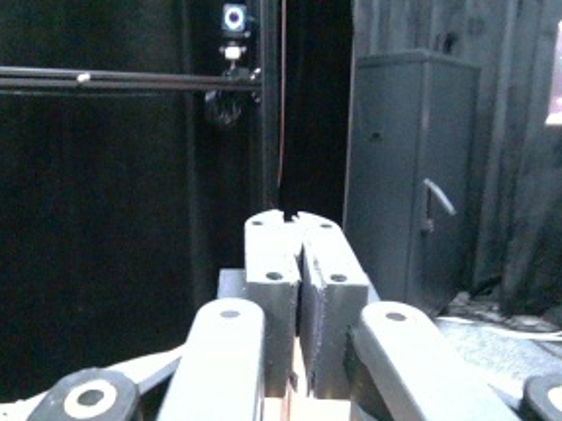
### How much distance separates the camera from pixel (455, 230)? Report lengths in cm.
188

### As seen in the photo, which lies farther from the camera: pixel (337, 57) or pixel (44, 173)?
pixel (337, 57)

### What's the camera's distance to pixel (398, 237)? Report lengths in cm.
158

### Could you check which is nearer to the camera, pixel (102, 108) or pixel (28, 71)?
pixel (28, 71)

